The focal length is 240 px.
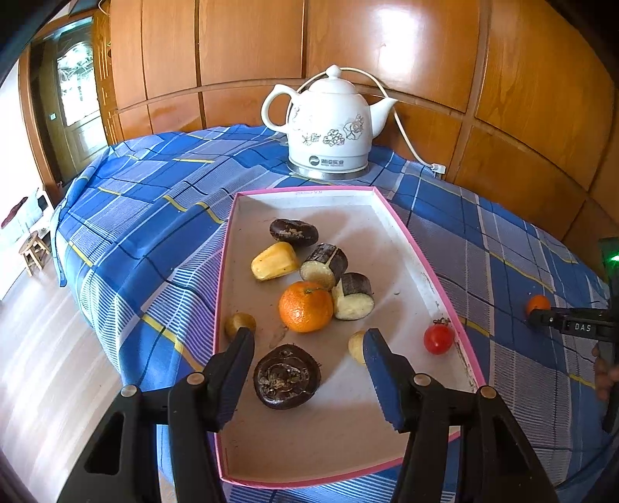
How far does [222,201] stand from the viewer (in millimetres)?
311

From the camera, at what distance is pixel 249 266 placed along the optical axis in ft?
0.772

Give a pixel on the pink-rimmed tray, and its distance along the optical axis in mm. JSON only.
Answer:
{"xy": [414, 249], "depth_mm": 224}

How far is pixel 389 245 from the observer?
0.863ft

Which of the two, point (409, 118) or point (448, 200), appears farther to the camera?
point (409, 118)

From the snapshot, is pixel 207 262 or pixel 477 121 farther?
pixel 477 121

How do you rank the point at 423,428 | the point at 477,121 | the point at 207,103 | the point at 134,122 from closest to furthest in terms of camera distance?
the point at 423,428
the point at 477,121
the point at 207,103
the point at 134,122

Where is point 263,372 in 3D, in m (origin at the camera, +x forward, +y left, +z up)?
(0.142, 0.029, -0.067)

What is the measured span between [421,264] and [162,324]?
0.830 ft

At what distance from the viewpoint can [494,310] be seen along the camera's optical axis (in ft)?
0.701

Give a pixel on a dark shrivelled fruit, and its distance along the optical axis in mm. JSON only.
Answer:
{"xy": [286, 376], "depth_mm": 139}

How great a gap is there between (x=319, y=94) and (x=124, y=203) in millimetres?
402

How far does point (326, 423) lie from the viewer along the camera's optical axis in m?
0.140

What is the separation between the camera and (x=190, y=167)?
423 mm

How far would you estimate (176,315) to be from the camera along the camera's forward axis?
194 mm

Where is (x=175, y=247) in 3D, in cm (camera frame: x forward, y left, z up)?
(24.1, 15.2, 2.6)

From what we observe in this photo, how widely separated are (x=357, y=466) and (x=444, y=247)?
27.0cm

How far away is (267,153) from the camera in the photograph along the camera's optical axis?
43.9 cm

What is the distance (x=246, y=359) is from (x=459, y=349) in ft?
0.540
